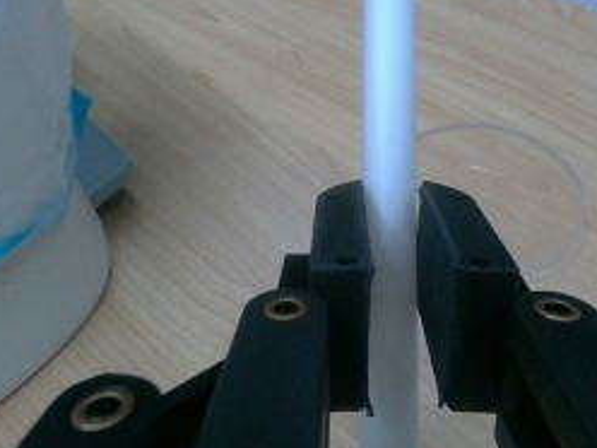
Prompt: Can you see whether the white rod near (x=391, y=97) or the spot at (x=220, y=61) is farther from the camera?
Response: spot at (x=220, y=61)

Prompt: how far is it the white rod near (x=391, y=97) to the spot at (x=220, y=61)
[inches] Number only.
Response: 12.2

Prompt: What's the depth of the spot at (x=497, y=177) in this frame in inches? Number only.
Response: 11.7

Prompt: What is the true 3D distance from the spot at (x=497, y=177) to the spot at (x=456, y=97) in inches? Number only.
Response: 2.8

